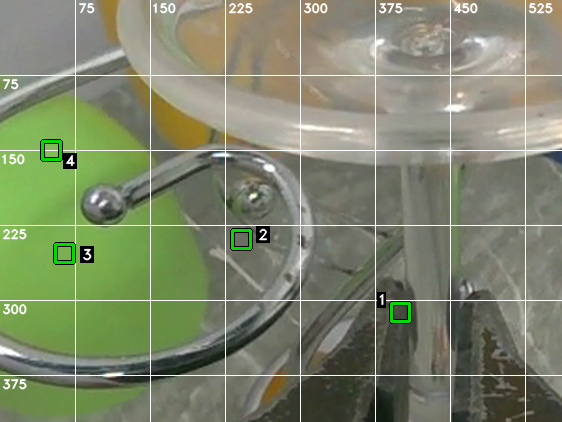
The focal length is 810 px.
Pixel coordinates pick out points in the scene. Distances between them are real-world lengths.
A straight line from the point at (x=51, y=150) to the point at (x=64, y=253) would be 1.1 inches long.
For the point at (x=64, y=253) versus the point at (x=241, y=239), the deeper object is the point at (x=241, y=239).
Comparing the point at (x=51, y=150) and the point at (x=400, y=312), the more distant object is the point at (x=51, y=150).
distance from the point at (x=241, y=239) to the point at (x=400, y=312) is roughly 15.7 inches
